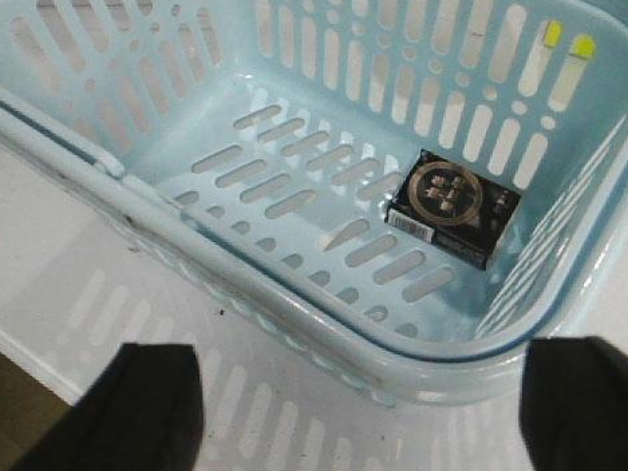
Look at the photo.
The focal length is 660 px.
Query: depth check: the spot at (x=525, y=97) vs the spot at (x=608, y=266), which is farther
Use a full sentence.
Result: In terms of distance to the camera, between the spot at (x=525, y=97) and the spot at (x=608, y=266) the larger belongs to the spot at (x=525, y=97).
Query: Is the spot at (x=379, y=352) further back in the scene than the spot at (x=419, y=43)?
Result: No
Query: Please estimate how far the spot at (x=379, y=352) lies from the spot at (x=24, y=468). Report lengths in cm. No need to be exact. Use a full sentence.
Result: Measured point to point, the spot at (x=379, y=352) and the spot at (x=24, y=468) are 14cm apart.
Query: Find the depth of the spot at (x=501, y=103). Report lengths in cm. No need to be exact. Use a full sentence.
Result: The spot at (x=501, y=103) sits 39cm from the camera.
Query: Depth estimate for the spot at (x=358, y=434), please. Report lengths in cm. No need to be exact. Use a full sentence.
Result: The spot at (x=358, y=434) is at a depth of 39cm.
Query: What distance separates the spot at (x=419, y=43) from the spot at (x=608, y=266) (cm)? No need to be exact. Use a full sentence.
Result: Going straight from the spot at (x=419, y=43) to the spot at (x=608, y=266) covers 21cm.
